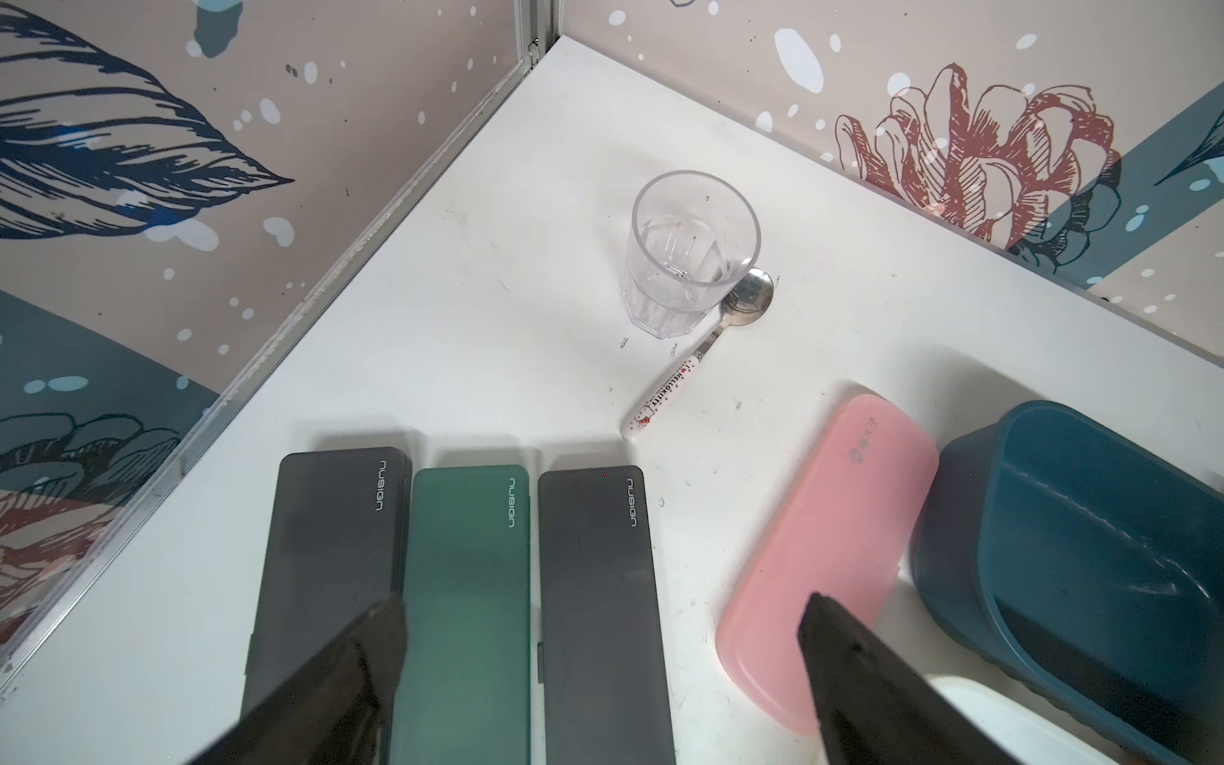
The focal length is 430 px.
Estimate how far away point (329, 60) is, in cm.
29.6
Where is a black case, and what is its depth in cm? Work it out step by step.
Pixel: (605, 673)
Edge pixels: (542, 622), (658, 614)
Apparent size = √((658 − 542)² + (622 − 614)²) = 116 px
Physical size ≈ 6.7 cm
Depth = focal length × physical size / apparent size = 430 × 6.7 / 116 = 24.8 cm
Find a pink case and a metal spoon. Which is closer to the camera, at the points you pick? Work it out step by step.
Pink case: pixel (843, 524), depth ≈ 29.2 cm
Metal spoon: pixel (750, 296), depth ≈ 34.0 cm
Compare the depths: 29.2 < 34.0
Closer: pink case
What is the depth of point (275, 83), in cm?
27.1
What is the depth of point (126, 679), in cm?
23.0
